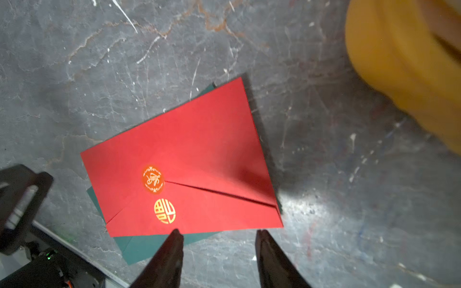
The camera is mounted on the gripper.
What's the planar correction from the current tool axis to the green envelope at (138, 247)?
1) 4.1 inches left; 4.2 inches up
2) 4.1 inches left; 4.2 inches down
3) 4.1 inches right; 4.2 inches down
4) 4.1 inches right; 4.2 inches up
2) 4.1 inches left; 4.2 inches down
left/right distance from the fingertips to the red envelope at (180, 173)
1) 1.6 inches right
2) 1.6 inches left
2) 1.6 inches left
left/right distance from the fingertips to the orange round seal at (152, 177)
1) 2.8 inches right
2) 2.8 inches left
2) 2.8 inches left
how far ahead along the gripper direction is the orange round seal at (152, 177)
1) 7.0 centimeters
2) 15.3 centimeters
1) 7.0 centimeters
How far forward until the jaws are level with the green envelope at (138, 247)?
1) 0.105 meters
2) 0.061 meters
2) 0.061 meters
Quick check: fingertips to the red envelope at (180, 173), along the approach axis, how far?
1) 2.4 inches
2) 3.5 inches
1) 2.4 inches
